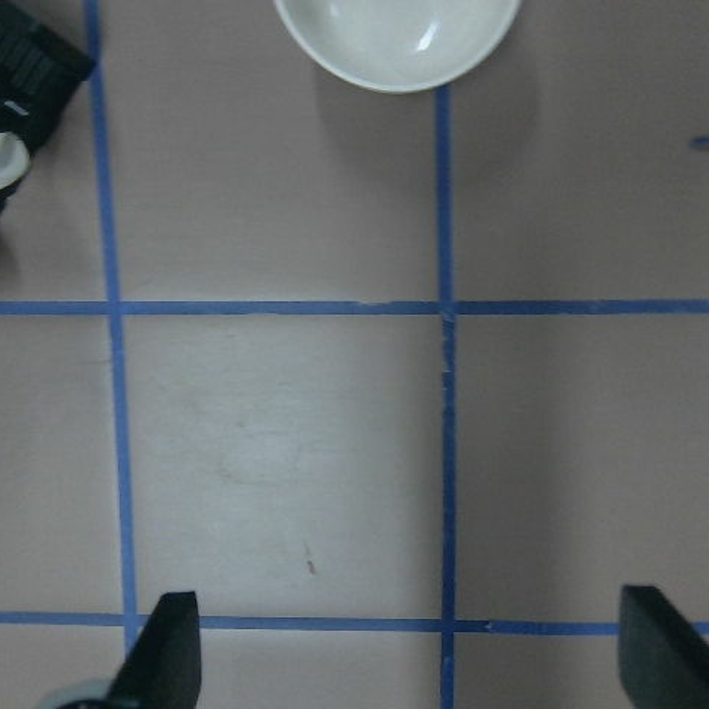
1. Teleop check — nudging the hand 50 centimetres forward, would it still be short of the plate at (384,45)?
no
